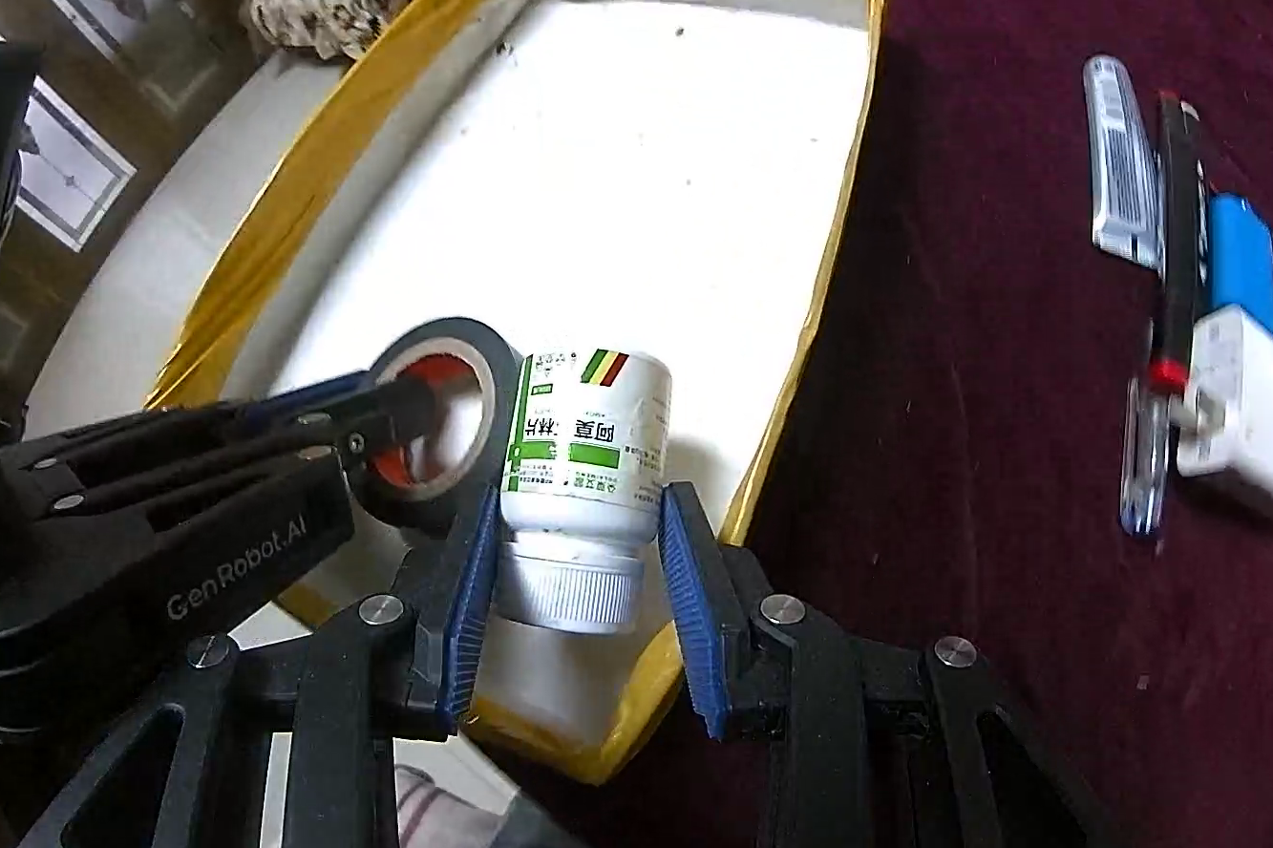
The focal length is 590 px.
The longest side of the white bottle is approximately 54 millimeters.
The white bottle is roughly 31 millimeters across.
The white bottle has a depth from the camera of 106 millimeters.
